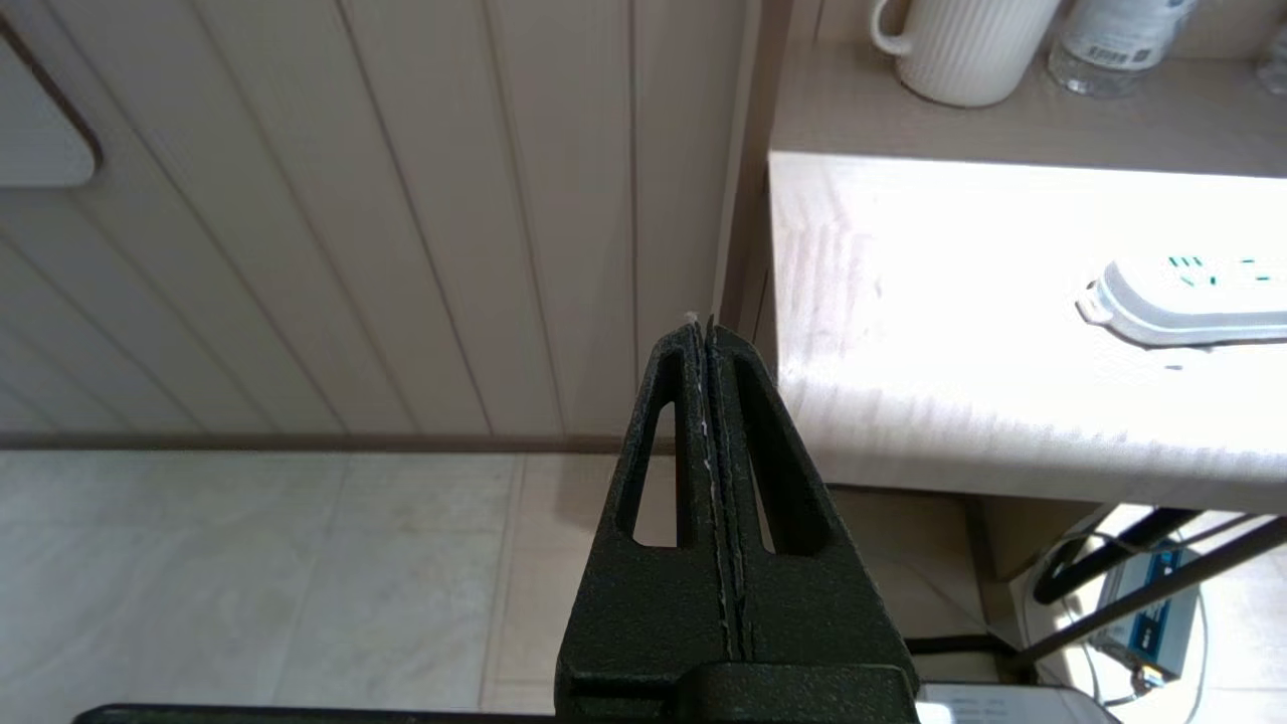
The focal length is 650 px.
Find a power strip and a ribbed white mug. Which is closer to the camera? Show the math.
Power strip: pixel (1186, 303), depth ≈ 31.4 cm
Ribbed white mug: pixel (965, 50), depth ≈ 43.8 cm
Compare the depths: 31.4 < 43.8
Closer to the camera: power strip
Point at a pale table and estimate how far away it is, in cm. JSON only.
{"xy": [905, 402], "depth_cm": 32.3}
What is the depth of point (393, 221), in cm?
74.0
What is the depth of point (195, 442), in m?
1.15
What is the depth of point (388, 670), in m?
0.93
